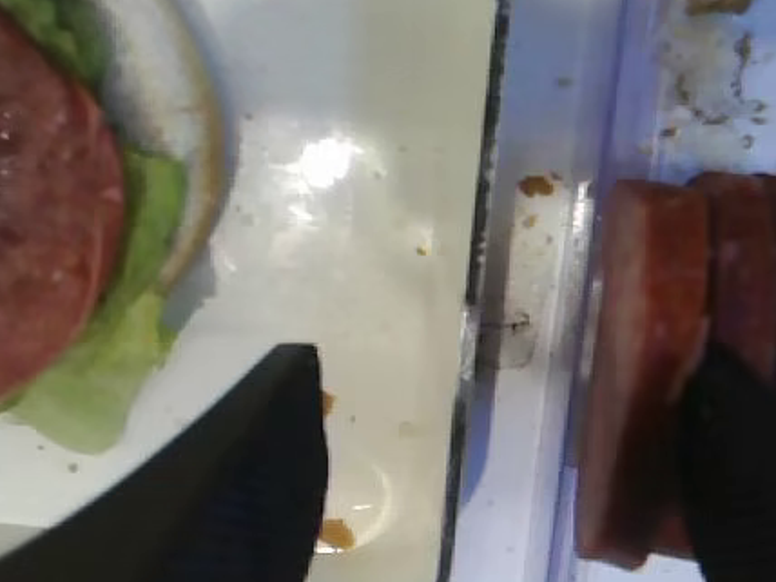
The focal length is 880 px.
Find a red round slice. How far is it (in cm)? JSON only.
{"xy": [655, 242], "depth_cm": 12.7}
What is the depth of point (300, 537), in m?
0.108
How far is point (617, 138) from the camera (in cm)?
17.5
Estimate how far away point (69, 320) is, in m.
0.146
